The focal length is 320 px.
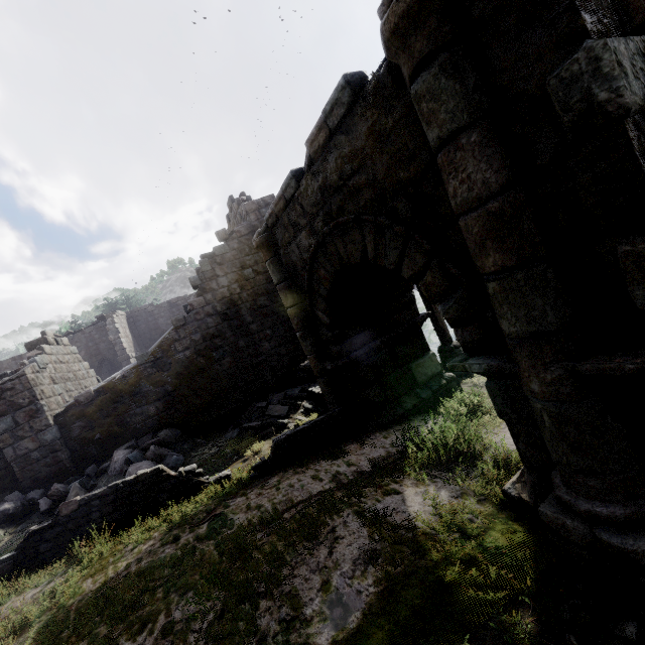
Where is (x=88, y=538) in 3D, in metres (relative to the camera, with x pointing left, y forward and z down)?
(4.37, 6.01, 4.03)

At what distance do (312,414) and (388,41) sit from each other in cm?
861

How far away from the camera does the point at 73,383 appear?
13.5m

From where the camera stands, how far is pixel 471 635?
9.89 ft

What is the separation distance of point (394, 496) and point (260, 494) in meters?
2.47

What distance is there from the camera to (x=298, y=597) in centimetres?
343

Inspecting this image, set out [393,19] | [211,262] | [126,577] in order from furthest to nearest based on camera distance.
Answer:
[211,262], [126,577], [393,19]

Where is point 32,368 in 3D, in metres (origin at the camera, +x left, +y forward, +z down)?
(9.22, 10.27, 1.46)

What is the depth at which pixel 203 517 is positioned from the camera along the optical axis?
553cm

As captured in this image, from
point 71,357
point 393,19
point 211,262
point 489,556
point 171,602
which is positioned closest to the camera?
point 393,19

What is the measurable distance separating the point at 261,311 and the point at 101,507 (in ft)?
25.5

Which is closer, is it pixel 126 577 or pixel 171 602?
pixel 171 602

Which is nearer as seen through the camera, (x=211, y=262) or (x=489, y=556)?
(x=489, y=556)

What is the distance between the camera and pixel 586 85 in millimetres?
2125

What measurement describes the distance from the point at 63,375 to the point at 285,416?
9.79 m

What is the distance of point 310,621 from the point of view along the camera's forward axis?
3.15 m

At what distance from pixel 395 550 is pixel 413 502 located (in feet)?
2.81

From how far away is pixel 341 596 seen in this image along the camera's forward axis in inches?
131

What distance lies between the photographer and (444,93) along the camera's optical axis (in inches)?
107

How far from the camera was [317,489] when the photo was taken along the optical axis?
18.0 feet

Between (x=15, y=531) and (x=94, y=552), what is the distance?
5.20 m

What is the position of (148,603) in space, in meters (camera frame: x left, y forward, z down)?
(2.14, 3.96, 3.45)

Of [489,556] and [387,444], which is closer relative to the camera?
[489,556]
